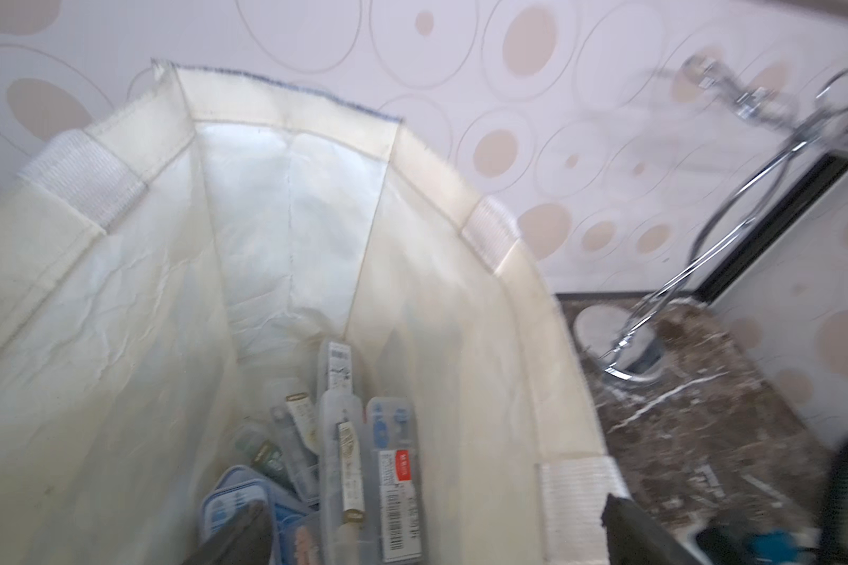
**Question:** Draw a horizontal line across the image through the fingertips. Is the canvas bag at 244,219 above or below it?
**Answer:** Above.

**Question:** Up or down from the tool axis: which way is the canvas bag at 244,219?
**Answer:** Up.

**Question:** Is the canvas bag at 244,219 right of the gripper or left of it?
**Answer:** Left.

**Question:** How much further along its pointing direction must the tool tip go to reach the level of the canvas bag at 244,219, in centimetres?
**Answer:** 22.7 cm.

